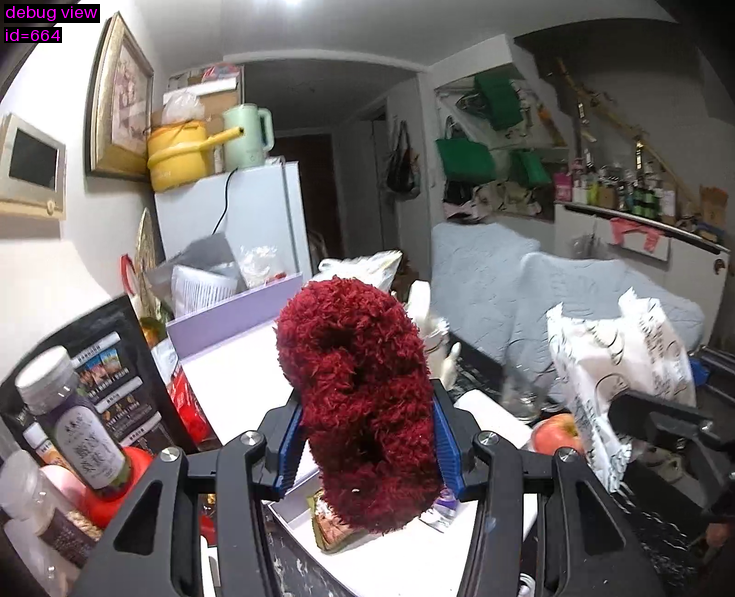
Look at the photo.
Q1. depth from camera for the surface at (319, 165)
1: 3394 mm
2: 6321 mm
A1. 1: 3394 mm

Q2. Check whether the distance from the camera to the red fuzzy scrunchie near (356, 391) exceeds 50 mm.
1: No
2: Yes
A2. 2: Yes

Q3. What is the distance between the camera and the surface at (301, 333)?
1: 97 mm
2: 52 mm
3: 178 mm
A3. 1: 97 mm

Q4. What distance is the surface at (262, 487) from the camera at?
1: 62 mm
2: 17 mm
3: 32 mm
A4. 1: 62 mm

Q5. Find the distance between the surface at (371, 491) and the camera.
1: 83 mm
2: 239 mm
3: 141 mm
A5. 1: 83 mm

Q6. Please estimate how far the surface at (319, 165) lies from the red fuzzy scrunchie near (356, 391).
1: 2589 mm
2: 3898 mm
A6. 2: 3898 mm

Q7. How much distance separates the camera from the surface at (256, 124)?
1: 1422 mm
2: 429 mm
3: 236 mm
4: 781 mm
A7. 4: 781 mm

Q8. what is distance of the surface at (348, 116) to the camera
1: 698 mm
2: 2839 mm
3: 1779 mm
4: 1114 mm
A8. 2: 2839 mm

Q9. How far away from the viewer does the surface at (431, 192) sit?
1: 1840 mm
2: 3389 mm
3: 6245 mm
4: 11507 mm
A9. 1: 1840 mm

